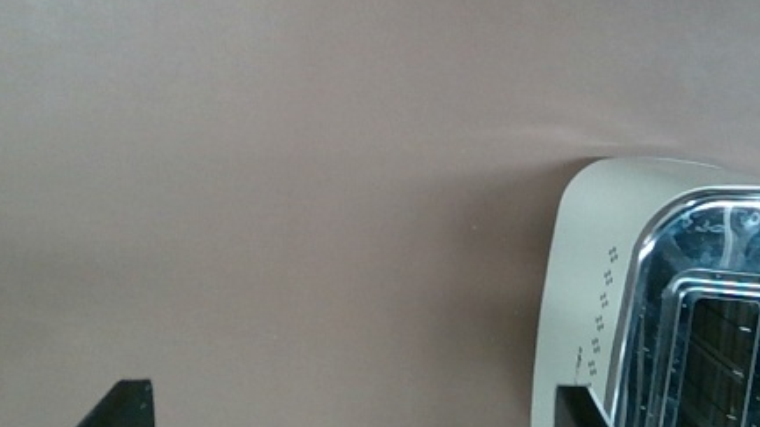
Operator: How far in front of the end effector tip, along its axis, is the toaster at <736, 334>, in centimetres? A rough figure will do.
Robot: About 20 centimetres along the axis.
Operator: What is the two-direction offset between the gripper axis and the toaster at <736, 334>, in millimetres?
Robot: The gripper should go 193 millimetres to the right and 63 millimetres down.
